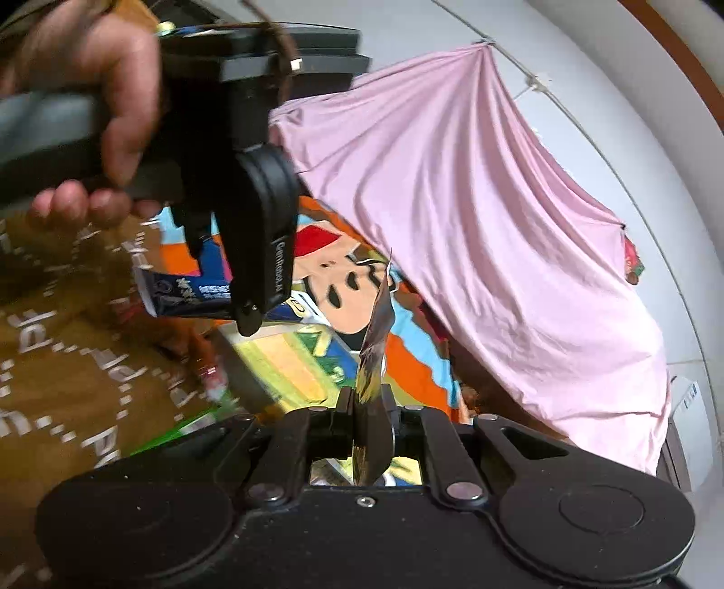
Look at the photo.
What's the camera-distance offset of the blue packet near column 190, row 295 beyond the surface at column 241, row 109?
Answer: 3.9 inches
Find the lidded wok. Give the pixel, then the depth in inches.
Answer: I don't see any lidded wok in this image.
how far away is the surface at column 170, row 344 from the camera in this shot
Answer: 9.5 inches
